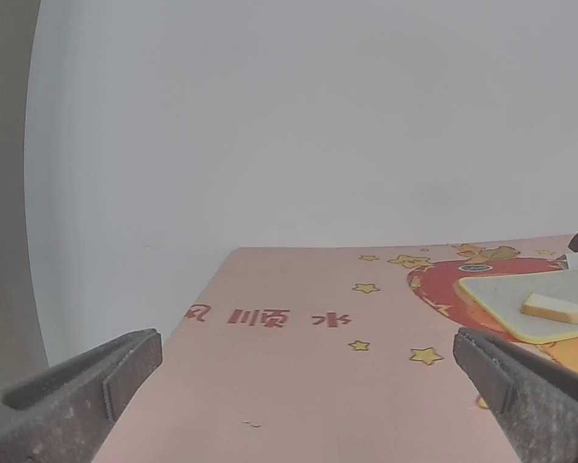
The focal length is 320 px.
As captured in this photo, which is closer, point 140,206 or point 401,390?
point 401,390

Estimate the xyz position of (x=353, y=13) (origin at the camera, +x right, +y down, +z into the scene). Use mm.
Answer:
(146, -482, 593)

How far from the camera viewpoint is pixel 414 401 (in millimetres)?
221

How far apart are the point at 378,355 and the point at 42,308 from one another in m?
0.87

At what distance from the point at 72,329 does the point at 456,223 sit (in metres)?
0.99

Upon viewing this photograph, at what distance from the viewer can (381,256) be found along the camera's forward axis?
0.61 metres

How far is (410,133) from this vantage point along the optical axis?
64.5 centimetres

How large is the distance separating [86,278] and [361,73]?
0.81 m

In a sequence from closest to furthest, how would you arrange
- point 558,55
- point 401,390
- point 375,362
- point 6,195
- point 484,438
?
point 484,438 < point 401,390 < point 375,362 < point 6,195 < point 558,55

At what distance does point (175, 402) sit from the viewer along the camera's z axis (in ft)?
0.74

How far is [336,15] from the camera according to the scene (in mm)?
595

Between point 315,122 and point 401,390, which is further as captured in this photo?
point 315,122

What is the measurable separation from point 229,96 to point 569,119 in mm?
889

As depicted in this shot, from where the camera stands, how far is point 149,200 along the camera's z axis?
2.204 ft

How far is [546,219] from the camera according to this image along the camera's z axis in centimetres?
68.0

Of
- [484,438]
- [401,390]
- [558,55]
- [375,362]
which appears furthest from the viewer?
[558,55]

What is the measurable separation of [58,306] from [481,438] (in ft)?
2.99

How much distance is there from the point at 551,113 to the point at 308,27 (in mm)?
665

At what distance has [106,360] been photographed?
8.0 centimetres

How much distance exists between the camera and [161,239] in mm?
687

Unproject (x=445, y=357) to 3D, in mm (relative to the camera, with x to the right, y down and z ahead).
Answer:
(143, 121, 273)

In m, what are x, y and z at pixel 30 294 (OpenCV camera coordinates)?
(-0.481, 0.134, 0.498)

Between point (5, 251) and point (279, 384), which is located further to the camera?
point (5, 251)
